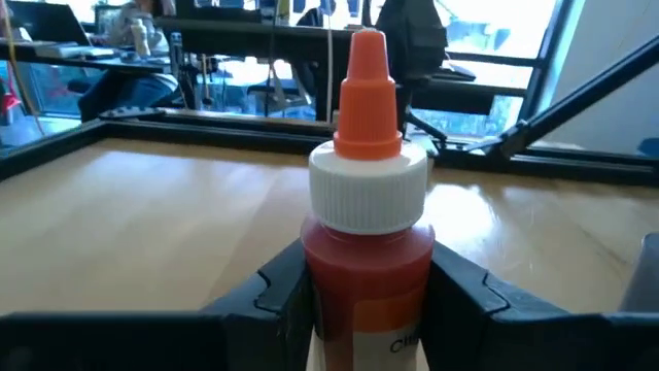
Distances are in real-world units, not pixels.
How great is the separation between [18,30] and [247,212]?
1958mm

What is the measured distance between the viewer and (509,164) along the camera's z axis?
1.321 ft

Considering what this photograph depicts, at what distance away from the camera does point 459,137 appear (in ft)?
1.561

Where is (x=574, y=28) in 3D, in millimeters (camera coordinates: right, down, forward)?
(1957, -1303, 2670)

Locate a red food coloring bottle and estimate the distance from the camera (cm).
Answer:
(368,206), 6.9 cm

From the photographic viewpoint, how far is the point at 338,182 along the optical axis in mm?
69

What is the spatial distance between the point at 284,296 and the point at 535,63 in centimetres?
357.1

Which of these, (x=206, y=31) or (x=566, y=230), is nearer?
(x=566, y=230)

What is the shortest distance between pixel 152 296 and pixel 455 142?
14.88 inches

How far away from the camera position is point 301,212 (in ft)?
0.944

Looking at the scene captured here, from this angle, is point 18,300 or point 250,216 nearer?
point 18,300

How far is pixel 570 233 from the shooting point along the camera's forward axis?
0.292 m

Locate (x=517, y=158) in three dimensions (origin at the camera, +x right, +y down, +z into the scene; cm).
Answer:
(22.9, -3.8, 41.0)

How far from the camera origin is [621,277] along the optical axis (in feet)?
0.796

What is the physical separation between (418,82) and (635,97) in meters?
2.893

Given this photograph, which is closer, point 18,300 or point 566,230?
point 18,300

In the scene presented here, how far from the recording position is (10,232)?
23.3cm

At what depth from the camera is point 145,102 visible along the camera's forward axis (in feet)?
5.114
